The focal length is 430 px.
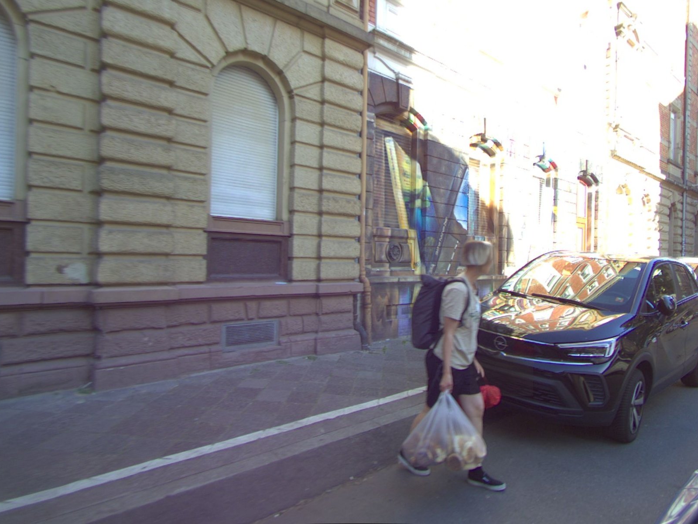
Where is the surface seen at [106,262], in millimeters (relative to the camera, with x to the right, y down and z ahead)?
(-2447, 1, 4444)

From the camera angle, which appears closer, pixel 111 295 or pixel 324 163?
pixel 111 295

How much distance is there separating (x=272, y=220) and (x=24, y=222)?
263 cm

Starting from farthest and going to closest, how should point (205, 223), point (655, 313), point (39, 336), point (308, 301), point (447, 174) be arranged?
1. point (447, 174)
2. point (308, 301)
3. point (205, 223)
4. point (39, 336)
5. point (655, 313)

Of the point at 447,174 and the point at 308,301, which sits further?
the point at 447,174

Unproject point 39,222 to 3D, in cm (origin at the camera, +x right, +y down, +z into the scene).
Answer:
(-301, -37, 430)

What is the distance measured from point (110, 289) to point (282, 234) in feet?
7.21

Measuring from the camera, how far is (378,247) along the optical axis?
734 centimetres

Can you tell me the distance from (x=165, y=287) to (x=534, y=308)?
3811mm

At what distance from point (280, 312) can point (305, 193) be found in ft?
5.29

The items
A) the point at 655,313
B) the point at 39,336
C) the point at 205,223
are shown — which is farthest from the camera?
the point at 205,223

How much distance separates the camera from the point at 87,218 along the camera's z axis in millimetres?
4534

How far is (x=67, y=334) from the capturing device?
4447 mm

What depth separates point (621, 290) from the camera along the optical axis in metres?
4.11

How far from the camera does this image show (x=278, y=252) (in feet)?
19.5

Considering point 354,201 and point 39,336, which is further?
point 354,201

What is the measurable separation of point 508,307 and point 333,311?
284 cm

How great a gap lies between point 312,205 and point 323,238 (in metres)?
0.47

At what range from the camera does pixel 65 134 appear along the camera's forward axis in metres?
4.40

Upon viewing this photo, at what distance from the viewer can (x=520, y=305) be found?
411 cm

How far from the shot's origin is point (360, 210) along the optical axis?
6.74 meters

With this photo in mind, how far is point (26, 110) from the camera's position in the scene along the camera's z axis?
4.25m

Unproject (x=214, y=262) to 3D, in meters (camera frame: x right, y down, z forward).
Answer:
(-1.66, 0.01, 5.40)
